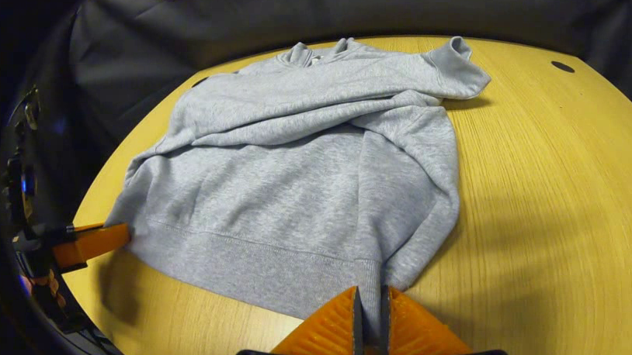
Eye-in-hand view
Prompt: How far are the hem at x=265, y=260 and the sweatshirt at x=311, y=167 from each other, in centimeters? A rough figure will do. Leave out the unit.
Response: 10

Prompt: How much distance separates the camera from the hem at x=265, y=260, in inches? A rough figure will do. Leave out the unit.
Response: 7

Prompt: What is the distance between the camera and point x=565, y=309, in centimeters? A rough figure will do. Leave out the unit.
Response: 7

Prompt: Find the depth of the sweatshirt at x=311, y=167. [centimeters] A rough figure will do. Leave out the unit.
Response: 22

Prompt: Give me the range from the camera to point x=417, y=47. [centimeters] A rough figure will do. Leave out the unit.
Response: 38

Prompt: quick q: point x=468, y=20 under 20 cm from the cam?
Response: no

